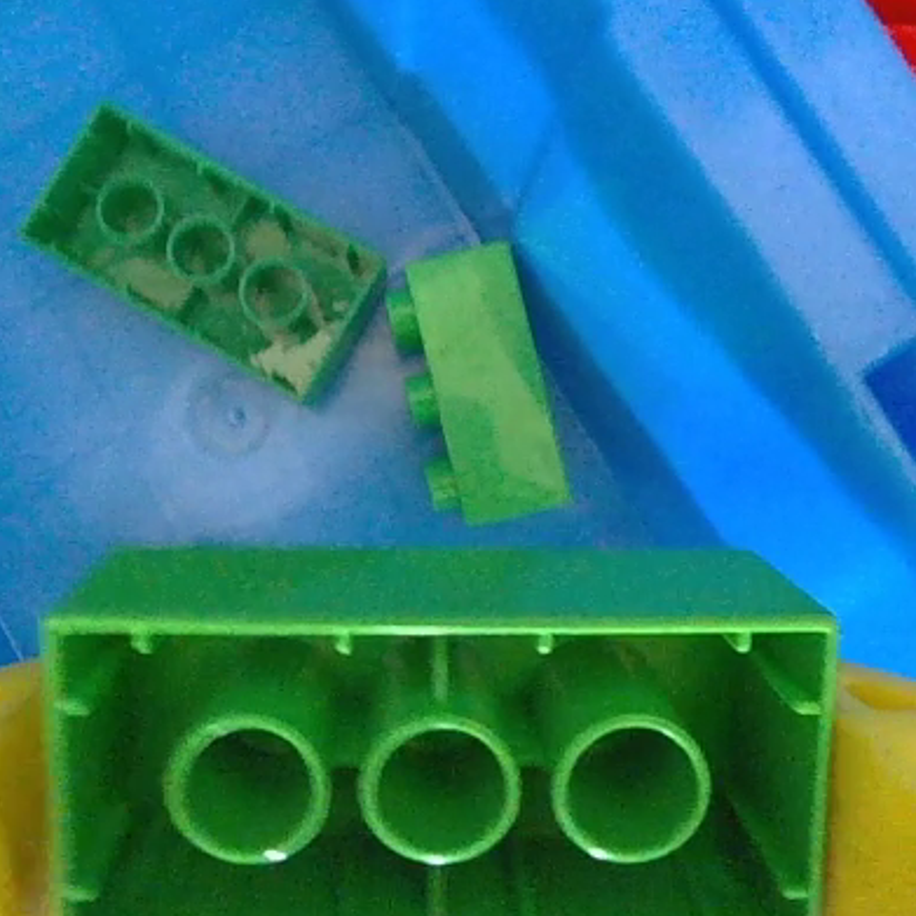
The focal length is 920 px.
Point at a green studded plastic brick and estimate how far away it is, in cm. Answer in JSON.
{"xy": [336, 736], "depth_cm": 8.4}
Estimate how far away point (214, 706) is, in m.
0.078
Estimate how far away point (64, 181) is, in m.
0.174
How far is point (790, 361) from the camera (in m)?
0.092
